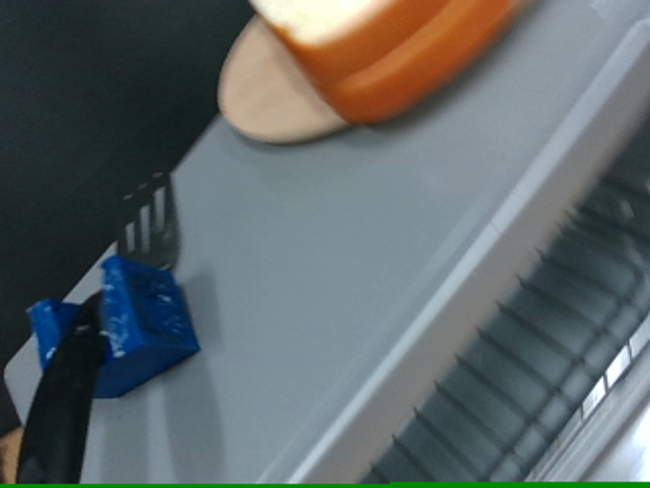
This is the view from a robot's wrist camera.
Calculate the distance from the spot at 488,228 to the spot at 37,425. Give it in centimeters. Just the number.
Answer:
17.0
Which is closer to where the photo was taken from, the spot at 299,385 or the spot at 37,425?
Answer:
spot at 37,425
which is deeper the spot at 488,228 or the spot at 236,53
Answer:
spot at 236,53
